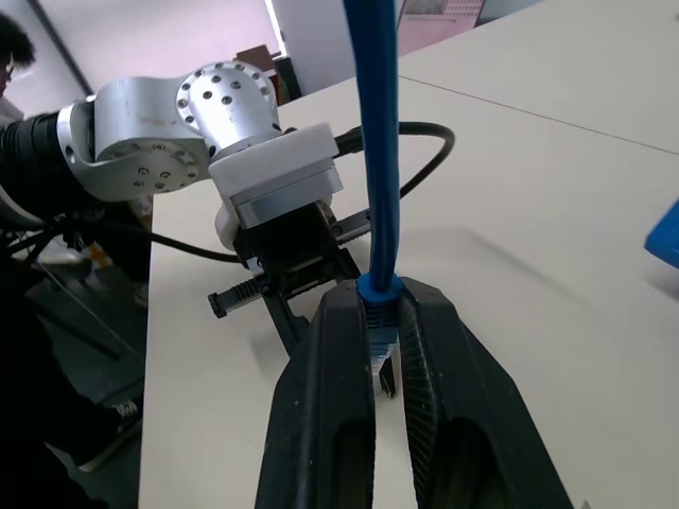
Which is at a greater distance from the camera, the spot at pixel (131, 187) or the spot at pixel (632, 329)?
The spot at pixel (131, 187)
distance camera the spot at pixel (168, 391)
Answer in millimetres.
248 millimetres
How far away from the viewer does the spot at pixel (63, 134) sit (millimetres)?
224 millimetres
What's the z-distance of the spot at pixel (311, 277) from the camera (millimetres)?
218 millimetres
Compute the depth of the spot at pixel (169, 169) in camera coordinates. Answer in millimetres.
242 millimetres
